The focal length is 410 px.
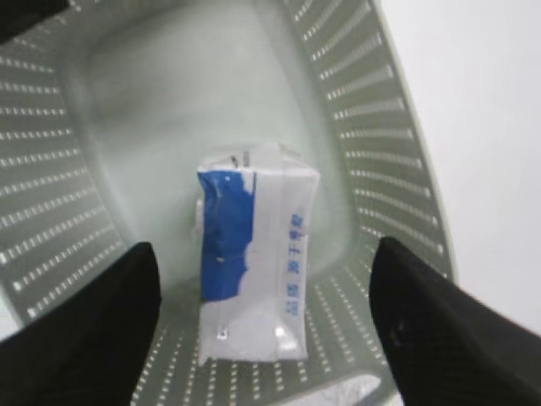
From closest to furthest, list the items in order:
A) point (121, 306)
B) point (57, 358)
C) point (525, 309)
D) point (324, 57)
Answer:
1. point (57, 358)
2. point (121, 306)
3. point (324, 57)
4. point (525, 309)

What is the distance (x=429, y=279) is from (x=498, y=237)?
0.297 metres

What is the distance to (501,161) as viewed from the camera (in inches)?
13.28

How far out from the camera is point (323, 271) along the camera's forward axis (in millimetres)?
325

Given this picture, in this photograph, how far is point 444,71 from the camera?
0.322 meters

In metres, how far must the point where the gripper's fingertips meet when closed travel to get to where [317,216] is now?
0.213

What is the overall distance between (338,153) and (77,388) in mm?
269

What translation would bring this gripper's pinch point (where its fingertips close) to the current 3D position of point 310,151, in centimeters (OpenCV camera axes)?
(3.1, -5.3, 20.0)

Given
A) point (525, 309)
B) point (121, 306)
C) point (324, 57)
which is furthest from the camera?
point (525, 309)

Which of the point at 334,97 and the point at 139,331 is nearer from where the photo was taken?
the point at 139,331

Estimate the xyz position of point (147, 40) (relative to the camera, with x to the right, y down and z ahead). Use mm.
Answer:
(-89, -105, 299)

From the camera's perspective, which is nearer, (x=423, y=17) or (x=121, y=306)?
(x=121, y=306)

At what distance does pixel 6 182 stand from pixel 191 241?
13.0cm

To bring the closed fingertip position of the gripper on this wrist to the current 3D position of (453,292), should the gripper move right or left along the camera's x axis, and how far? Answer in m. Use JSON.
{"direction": "right", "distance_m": 0.040}

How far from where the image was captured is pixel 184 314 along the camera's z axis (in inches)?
13.00

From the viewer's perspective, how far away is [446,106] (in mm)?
327

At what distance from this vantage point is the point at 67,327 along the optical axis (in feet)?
0.251

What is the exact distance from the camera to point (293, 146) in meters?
0.318

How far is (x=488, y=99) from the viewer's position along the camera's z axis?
327 mm

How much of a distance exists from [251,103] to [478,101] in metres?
0.178

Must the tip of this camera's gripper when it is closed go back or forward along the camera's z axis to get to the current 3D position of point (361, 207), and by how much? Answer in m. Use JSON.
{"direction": "forward", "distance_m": 0.195}

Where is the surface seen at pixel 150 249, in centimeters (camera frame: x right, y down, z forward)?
(-3.3, 1.7, 11.4)

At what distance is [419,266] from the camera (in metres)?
0.102

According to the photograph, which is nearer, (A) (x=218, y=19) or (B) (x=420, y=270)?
(B) (x=420, y=270)

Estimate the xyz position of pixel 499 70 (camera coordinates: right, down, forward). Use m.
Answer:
(0.175, -0.090, 0.322)

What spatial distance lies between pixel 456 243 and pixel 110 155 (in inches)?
11.22

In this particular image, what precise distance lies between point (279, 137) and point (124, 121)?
0.115m
